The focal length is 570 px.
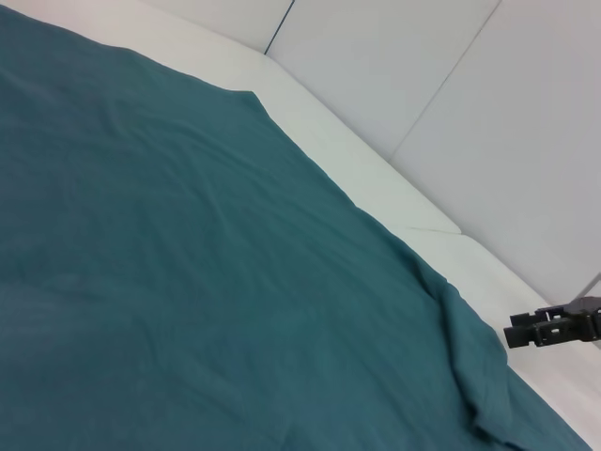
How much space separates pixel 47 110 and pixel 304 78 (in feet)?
2.423

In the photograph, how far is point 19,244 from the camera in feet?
1.050

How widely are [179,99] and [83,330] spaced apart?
0.430 m

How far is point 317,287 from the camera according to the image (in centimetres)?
47.2

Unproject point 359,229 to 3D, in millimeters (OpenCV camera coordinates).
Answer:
(73, 1, 640)

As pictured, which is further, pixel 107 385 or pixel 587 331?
pixel 587 331

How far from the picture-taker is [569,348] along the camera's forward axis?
2.306ft

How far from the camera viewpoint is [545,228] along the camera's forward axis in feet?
2.720

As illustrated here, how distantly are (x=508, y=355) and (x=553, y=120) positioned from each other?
1.333ft

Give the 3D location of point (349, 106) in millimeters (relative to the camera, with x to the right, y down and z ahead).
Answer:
(104, -229, 1073)

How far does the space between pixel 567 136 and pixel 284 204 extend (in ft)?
1.534

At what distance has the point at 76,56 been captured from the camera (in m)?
0.602

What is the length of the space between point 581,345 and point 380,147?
464mm

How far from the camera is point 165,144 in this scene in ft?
1.791

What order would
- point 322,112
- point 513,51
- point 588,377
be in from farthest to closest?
point 322,112 → point 513,51 → point 588,377

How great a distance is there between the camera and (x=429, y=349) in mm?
492

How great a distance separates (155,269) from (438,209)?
64.7cm

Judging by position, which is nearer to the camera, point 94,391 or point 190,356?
point 94,391

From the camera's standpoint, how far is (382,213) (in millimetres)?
746

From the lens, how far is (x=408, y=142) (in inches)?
38.95

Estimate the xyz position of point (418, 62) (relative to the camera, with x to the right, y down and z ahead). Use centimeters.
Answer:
(21.0, -28.2, 97.5)

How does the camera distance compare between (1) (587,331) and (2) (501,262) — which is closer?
(1) (587,331)

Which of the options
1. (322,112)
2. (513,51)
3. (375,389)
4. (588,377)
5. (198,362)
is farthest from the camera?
(322,112)
